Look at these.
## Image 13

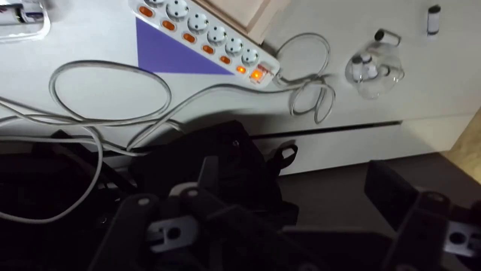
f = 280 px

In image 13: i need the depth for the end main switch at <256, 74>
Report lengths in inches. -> Around 23.5 inches.
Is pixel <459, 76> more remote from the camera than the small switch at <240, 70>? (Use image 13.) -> Yep
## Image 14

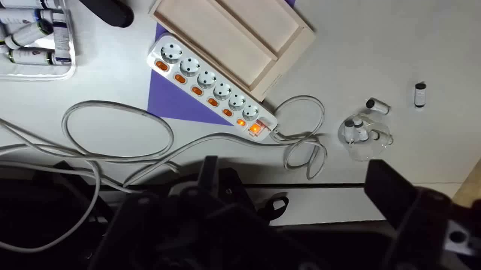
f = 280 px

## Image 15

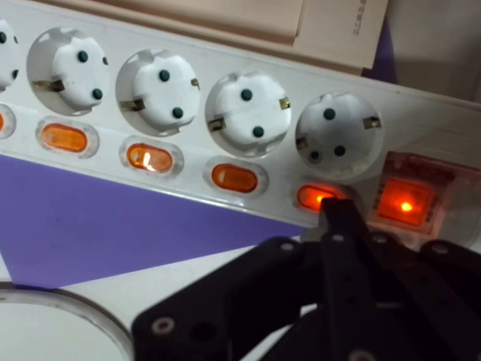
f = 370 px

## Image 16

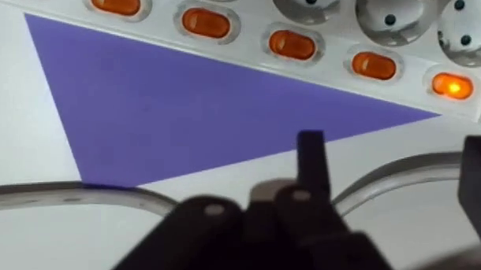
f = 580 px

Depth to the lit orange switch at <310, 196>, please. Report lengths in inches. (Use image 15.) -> Close to 6.8 inches.
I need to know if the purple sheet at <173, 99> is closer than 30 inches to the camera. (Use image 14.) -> Yep
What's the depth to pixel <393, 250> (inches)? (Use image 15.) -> Close to 4.6 inches.
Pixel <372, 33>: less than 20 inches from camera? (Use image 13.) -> Nope
